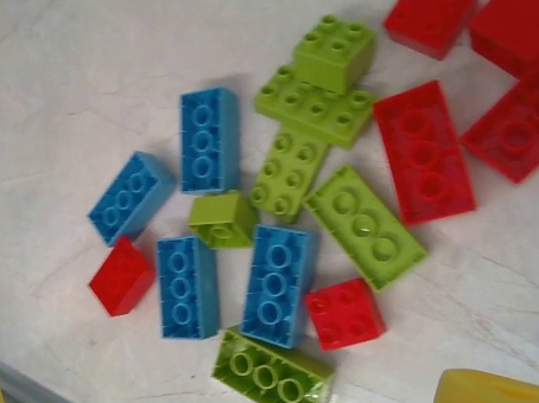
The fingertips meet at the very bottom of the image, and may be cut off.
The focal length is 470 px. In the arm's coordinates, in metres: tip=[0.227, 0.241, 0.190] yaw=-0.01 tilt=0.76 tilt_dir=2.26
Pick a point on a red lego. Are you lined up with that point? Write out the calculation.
Red lego: pixel (435, 6)
Going straight down, the gripper lands at: (393, 313)
Error right in the image: about 0.032 m
Error up in the image: about 0.148 m
Image right, in the arm's axes = (cos(yaw), sin(yaw)) = (cos(-0.01), sin(-0.01)) = (1.000, -0.010)
Image up, in the arm's axes = (-sin(yaw), cos(yaw)) = (0.010, 1.000)
Move = error right * image right + error up * image up = 0.032 * (1.000, -0.010) + 0.148 * (0.010, 1.000) = (0.033, 0.148) m
Target = tip + move = (0.227, 0.241) + (0.033, 0.148) = (0.260, 0.389) m
Distance to move = sqrt(0.033^2 + 0.148^2) = 0.152 m
Lined up (within 0.02 m)? 0.152 >= 0.02, so no
